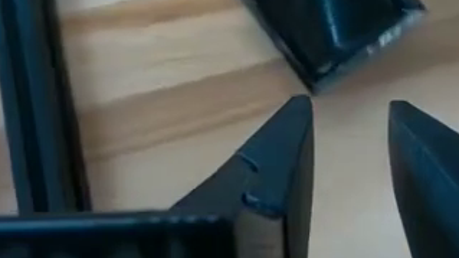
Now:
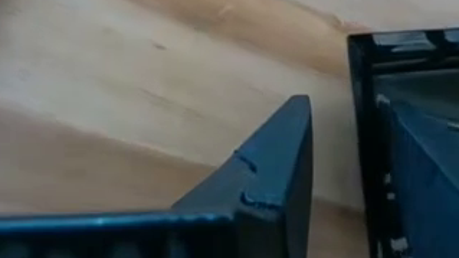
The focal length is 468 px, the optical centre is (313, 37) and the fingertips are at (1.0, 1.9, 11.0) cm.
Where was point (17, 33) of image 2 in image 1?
[100, 68]
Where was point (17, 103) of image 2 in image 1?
[118, 96]
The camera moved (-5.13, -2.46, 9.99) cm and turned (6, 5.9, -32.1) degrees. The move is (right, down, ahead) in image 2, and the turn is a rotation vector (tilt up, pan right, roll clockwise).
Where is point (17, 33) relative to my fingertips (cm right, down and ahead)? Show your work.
Same point in image 1: (100, 68)
Lens distortion: small
Corrected for the turn = (100, 68) rotated by (-6, -5.9, 32.1) degrees = (45, -20)
Parallax in y = -20 - 33 = -53 px
Pixels from centre = -20 - 37 = -57 px
Depth = (focal length * move down - pixels from centre * move ahead) / parallax = (468 * (-2.46) - (-57) * 9.99) / (-53) = (-1151.28 - (-569.43)) / (-53) = -581.85 / (-53) = 11.0 cm
Right of the camera = (x - centre x) * depth / focal length = (17 - 313) * 11.0 / 468 = -7.0 cm
Down from the camera = (y - centre y) * depth / focal length = (33 - 37) * 11.0 / 468 = -0.1 cm
From the fingertips = (right, down, depth) - fingertips = (-7.0, -0.1, 11.0) - (1.0, 1.9, 11.0) = (-8.0, -2.0, 0.0) cm
Between the fingers? no
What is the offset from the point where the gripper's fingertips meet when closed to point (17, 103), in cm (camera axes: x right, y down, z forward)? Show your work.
Same point in image 1: (118, 96)
Lens distortion: small
Corrected for the turn = (118, 96) rotated by (-6, -5.9, 32.1) degrees = (44, 14)
Parallax in y = 14 - 103 = -89 px
Pixels from centre = 14 - 37 = -23 px
Depth = (focal length * move down - pixels from centre * move ahead) / parallax = (468 * (-2.46) - (-23) * 9.99) / (-89) = (-1151.28 - (-229.77)) / (-89) = -921.51 / (-89) = 10.4 cm
Right of the camera = (x - centre x) * depth / focal length = (17 - 313) * 10.4 / 468 = -6.6 cm
Down from the camera = (y - centre y) * depth / focal length = (103 - 37) * 10.4 / 468 = 1.5 cm
From the fingertips = (right, down, depth) - fingertips = (-6.6, 1.5, 10.4) - (1.0, 1.9, 11.0) = (-7.6, -0.4, -0.6) cm
Between the fingers? no
